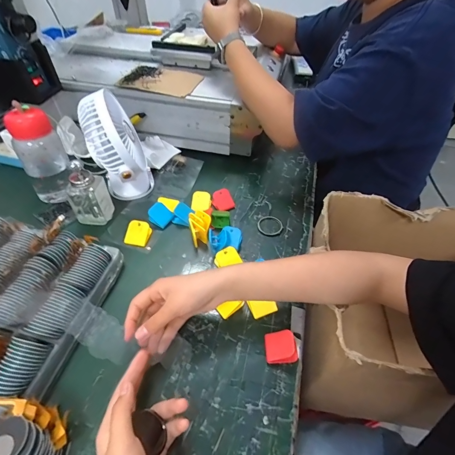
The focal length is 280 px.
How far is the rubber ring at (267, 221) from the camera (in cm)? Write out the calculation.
Opposite edges: (257, 226), (283, 226)
Physical size: about 5.0 cm
Size in the image = 283 - 257 = 26 px
Distance = focal length * physical size / size in the image = 280 * 5.0 / 26 = 53.8 cm
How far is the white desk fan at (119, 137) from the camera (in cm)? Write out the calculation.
Opposite edges: (91, 93), (138, 199)
Physical size: about 20.9 cm
Size in the image = sqrt((138 - 91)^2 + (199 - 93)^2) = 116 px
Distance = focal length * physical size / size in the image = 280 * 20.9 / 116 = 50.4 cm
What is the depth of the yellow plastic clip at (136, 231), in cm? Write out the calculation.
Opposite edges: (142, 220), (135, 246)
Physical size: about 4.8 cm
Size in the image = sqrt((142 - 135)^2 + (246 - 220)^2) = 27 px
Distance = focal length * physical size / size in the image = 280 * 4.8 / 27 = 49.8 cm
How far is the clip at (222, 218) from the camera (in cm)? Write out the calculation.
Opposite edges: (211, 219), (230, 219)
Physical size: about 3.5 cm
Size in the image = 230 - 211 = 19 px
Distance = focal length * physical size / size in the image = 280 * 3.5 / 19 = 51.6 cm
